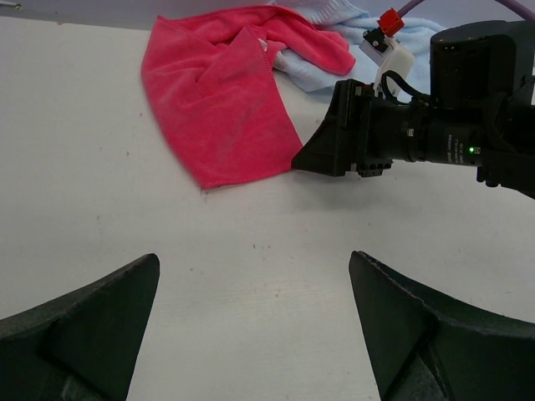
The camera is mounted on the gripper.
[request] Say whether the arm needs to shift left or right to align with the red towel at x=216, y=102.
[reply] left
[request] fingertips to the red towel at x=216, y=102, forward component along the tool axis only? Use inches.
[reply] 12.4
